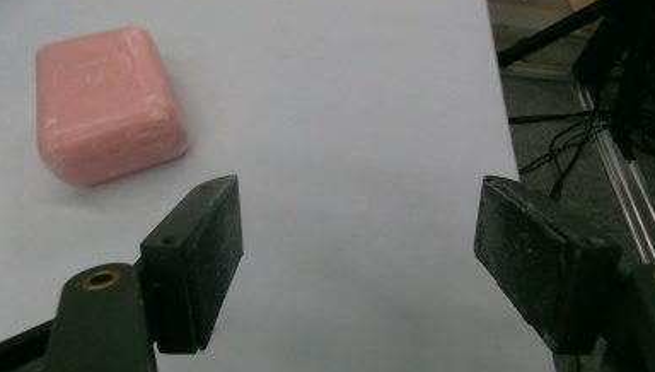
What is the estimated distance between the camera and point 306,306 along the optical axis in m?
0.133

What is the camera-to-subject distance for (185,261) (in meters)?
0.066

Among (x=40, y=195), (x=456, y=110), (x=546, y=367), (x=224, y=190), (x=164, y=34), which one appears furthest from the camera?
(x=164, y=34)

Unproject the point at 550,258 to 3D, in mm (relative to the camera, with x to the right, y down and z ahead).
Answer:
(44, 14, 72)

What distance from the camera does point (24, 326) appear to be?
12.8cm

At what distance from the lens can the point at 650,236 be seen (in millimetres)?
876

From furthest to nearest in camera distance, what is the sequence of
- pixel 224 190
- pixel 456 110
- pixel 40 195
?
1. pixel 456 110
2. pixel 40 195
3. pixel 224 190

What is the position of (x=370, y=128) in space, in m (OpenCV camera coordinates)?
(0.021, -0.028, 0.180)

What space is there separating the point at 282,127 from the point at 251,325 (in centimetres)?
9.3

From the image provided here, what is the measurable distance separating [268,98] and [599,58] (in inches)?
50.31

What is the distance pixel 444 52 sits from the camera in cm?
21.4

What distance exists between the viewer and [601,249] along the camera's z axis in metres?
0.066

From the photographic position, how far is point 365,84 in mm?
198

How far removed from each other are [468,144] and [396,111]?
0.038m

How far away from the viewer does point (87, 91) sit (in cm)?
15.1

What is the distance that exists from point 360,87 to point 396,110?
0.024 m

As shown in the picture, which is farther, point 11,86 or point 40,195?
point 11,86

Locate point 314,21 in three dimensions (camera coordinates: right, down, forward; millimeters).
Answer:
(-8, -104, 233)

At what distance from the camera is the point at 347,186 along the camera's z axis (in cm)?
16.1

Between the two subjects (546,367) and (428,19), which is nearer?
(546,367)

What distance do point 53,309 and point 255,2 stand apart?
0.208 meters

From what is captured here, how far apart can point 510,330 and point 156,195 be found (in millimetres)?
147

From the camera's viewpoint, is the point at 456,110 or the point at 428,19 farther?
the point at 428,19
